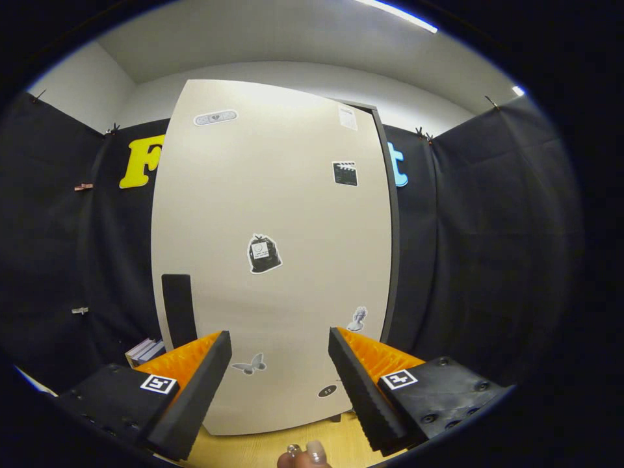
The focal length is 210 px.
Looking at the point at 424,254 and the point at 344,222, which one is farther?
the point at 424,254

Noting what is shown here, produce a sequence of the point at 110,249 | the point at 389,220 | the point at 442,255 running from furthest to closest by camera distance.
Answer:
the point at 442,255, the point at 110,249, the point at 389,220

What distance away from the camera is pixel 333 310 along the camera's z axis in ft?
0.913

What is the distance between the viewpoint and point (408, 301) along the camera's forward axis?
3.036ft

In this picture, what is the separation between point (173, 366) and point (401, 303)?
1.029m

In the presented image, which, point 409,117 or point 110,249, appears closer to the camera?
point 110,249

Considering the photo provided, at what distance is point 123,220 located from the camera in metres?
0.563

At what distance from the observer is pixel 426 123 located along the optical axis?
3.402 feet

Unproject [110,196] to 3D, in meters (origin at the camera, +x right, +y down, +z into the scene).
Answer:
(-0.784, -0.189, 0.550)

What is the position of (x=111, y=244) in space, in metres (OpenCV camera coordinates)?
(-0.750, 0.034, 0.540)

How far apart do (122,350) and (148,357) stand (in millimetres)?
451

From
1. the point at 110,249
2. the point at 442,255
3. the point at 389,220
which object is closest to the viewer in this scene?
the point at 389,220

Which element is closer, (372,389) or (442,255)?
(372,389)

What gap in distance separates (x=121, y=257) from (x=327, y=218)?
2.535 feet

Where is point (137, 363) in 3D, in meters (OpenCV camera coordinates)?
(-0.436, 0.389, 0.306)

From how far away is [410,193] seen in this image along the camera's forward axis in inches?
37.27

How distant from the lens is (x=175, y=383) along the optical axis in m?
0.056

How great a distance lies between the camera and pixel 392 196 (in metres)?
0.342

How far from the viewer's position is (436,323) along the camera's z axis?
86.4 cm

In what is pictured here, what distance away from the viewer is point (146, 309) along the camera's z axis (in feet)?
1.828

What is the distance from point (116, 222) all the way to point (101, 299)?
37.7 centimetres

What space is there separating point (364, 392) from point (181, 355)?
0.104 metres

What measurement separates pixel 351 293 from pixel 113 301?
877 millimetres
